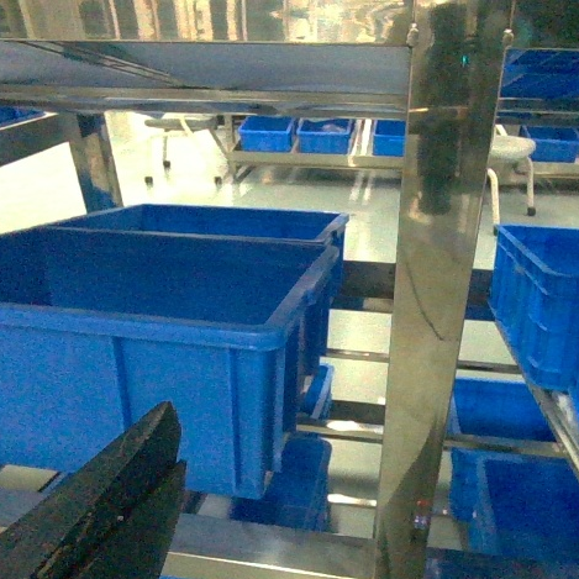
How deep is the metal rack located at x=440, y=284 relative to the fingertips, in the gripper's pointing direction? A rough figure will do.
15 centimeters.

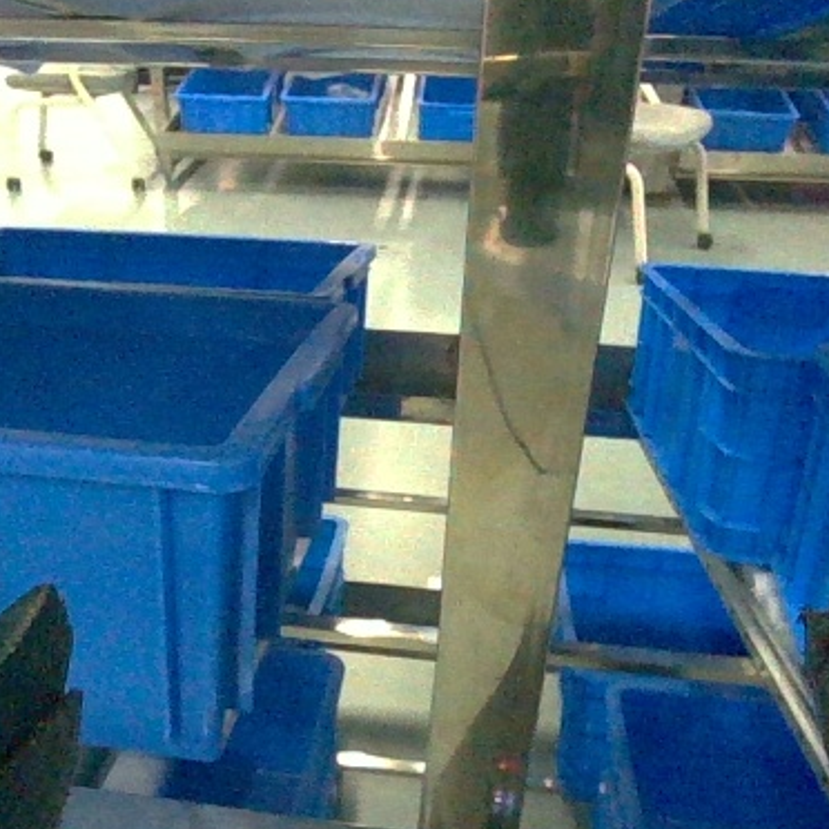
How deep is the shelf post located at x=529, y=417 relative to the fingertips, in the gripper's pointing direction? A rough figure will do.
15 centimeters.

